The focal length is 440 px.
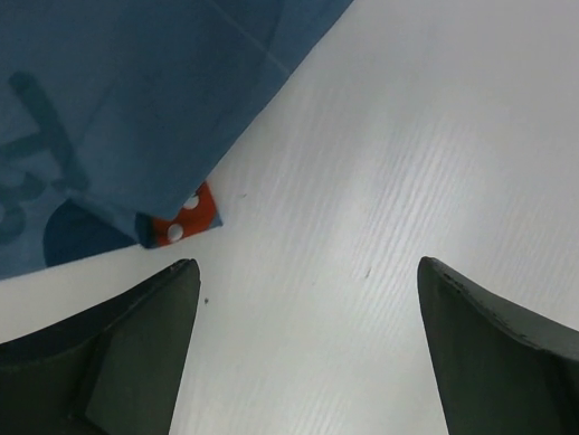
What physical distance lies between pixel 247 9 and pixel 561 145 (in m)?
0.180

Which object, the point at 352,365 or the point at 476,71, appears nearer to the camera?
the point at 476,71

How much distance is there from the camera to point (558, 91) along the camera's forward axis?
221 millimetres

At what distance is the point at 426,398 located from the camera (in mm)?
291

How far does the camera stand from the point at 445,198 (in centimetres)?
23.9

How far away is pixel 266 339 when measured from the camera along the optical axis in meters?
0.266

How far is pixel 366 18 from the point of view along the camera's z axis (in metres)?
0.205

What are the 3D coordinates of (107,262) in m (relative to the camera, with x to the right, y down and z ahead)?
(-0.100, 0.025, 0.243)

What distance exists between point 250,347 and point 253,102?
0.146 metres

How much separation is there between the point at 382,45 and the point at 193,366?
0.697 feet

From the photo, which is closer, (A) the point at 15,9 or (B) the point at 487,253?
(A) the point at 15,9

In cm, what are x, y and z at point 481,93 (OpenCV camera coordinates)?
(9.9, -6.4, 21.9)

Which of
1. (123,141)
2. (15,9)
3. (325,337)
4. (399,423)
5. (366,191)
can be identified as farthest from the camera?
(399,423)

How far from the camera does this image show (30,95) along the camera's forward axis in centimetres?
18.4

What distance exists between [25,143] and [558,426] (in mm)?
213

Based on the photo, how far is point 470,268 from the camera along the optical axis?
25.6 centimetres

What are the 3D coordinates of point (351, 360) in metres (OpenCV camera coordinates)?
(0.039, 0.090, 0.275)

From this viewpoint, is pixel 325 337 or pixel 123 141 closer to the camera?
pixel 123 141

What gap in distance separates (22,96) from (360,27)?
152mm

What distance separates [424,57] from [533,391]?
0.180 meters

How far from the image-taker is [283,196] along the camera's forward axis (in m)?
0.234

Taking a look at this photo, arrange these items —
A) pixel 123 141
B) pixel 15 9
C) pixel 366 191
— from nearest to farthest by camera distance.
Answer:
1. pixel 15 9
2. pixel 123 141
3. pixel 366 191

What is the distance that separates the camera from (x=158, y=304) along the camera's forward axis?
0.111m
